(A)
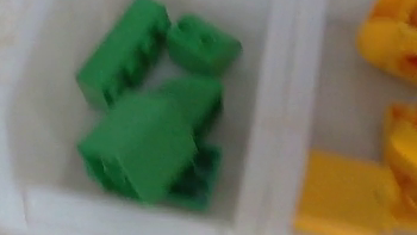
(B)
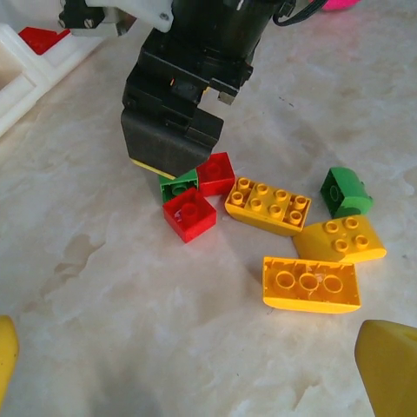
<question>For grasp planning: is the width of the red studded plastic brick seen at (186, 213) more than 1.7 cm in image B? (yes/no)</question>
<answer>yes</answer>
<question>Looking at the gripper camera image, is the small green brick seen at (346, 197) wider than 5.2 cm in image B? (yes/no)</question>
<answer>no</answer>
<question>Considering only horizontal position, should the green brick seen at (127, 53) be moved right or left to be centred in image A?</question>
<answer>right</answer>
